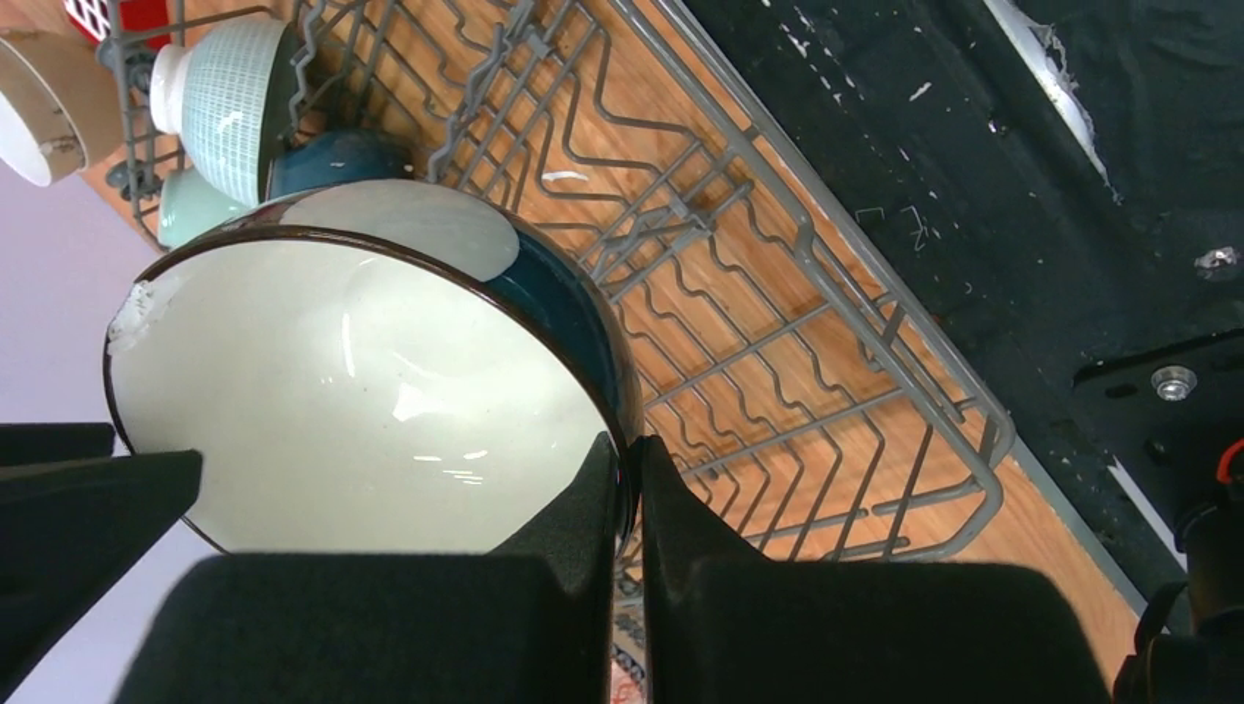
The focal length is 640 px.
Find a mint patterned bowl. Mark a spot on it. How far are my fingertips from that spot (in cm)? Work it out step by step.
Where the fingertips would meet: pixel (630, 437), depth ≈ 14.9 cm
Mint patterned bowl: pixel (222, 81), depth ≈ 32.8 cm
Forward = object depth - fingertip depth = 32.8 - 14.9 = 17.9 cm
Right of the fingertips ≈ -21.5 cm
Down from the fingertips ≈ -16.4 cm
Distance = √(forward² + right² + down²) = √(17.9² + (-21.5)² + (-16.4)²) = 32.4 cm
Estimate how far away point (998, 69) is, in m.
0.223
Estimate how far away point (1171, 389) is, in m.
0.252
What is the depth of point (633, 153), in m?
0.325
